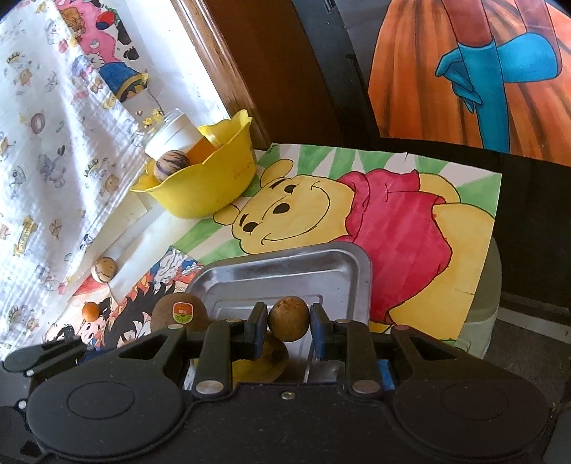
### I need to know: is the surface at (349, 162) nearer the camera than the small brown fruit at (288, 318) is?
no

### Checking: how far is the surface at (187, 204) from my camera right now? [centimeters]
It's 36cm away.

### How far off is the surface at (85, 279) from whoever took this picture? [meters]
Close to 0.40m.

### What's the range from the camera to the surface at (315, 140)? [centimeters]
The surface at (315, 140) sits about 56cm away.

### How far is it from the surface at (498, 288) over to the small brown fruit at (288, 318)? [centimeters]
It's about 49cm.

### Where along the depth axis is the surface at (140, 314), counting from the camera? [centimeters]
Approximately 30cm.

